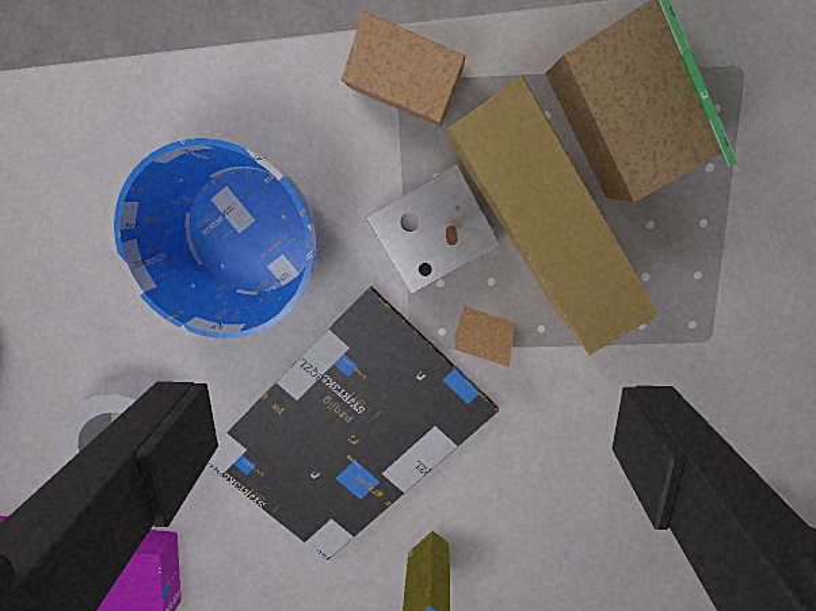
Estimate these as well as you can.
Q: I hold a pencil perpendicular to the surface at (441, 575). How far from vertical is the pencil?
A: Around 90 degrees
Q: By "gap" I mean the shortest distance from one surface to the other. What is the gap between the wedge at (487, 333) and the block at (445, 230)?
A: Around 4 cm
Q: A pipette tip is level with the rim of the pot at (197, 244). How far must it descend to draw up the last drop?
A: Around 7 cm
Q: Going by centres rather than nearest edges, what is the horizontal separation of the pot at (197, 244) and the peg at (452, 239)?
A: Around 17 cm
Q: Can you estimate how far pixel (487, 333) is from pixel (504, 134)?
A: Around 18 cm
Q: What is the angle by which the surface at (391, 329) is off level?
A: Around 0 degrees
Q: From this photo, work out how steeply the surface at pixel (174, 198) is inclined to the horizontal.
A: Around 76 degrees
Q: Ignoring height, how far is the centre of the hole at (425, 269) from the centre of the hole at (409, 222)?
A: Around 4 cm
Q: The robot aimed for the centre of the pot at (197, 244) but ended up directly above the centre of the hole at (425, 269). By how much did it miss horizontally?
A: Around 15 cm
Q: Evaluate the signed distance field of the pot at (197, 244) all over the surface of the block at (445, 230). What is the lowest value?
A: Around 4 cm
